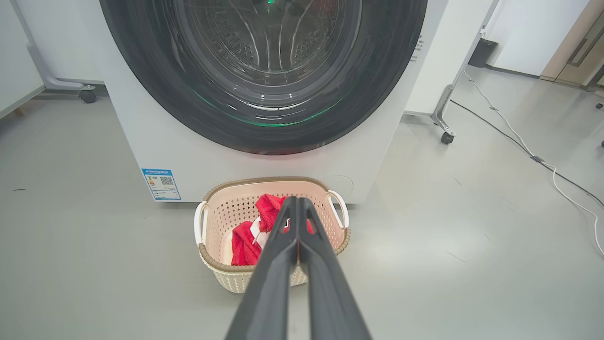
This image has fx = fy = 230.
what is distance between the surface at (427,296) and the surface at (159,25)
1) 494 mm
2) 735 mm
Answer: 2
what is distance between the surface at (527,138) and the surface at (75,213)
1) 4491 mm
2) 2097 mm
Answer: 2
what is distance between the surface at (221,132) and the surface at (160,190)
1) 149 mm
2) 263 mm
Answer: 2
